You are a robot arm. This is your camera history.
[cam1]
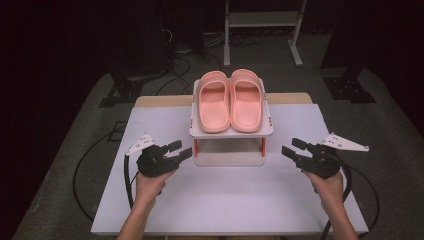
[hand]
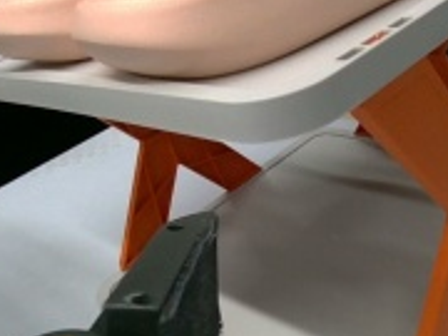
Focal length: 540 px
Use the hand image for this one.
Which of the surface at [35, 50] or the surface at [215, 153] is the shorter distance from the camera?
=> surface at [35, 50]
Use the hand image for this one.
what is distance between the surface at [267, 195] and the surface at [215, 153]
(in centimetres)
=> 5.2
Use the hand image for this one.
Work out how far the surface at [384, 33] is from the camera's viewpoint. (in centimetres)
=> 16.3
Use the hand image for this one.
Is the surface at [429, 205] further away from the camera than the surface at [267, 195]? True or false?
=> false
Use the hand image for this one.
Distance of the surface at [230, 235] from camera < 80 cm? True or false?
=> true
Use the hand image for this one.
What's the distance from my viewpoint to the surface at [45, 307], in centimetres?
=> 40.3
